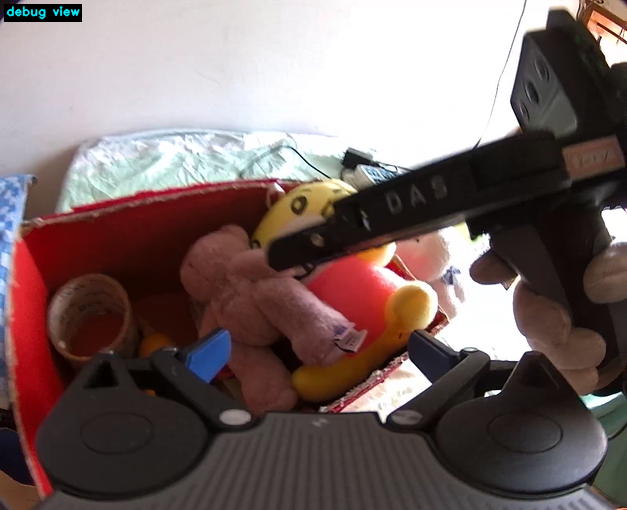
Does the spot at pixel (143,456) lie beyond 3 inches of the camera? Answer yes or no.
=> no
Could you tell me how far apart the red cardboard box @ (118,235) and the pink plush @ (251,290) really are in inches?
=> about 4.8 inches
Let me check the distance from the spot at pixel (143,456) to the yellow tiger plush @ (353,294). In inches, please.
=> about 7.0 inches
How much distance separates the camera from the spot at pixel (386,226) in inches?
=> about 3.6 inches
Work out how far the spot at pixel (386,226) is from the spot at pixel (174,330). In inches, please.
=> about 9.3 inches
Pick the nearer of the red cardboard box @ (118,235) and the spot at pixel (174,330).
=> the red cardboard box @ (118,235)
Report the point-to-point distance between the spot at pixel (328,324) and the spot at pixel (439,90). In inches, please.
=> about 35.2 inches
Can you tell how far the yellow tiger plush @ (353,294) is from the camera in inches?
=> about 8.2 inches
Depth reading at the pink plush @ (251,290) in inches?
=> about 7.8 inches
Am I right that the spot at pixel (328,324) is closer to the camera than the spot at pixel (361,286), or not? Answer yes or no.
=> yes
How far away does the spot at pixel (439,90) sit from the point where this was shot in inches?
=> about 29.7 inches
